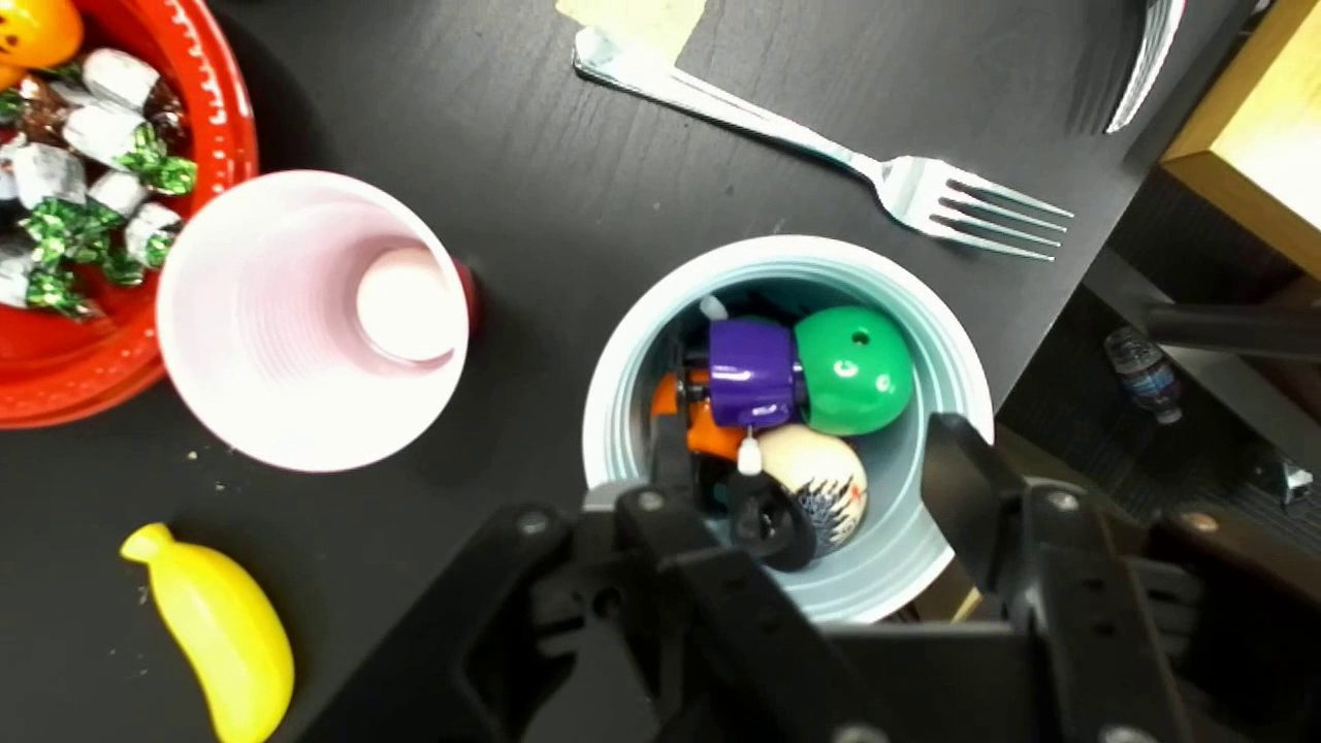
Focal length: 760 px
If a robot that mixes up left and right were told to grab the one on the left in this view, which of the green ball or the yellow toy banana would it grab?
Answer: the green ball
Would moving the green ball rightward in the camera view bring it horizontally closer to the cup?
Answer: no
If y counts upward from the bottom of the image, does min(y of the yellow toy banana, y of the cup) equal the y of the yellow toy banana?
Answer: yes
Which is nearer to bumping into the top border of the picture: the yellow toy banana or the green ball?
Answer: the green ball
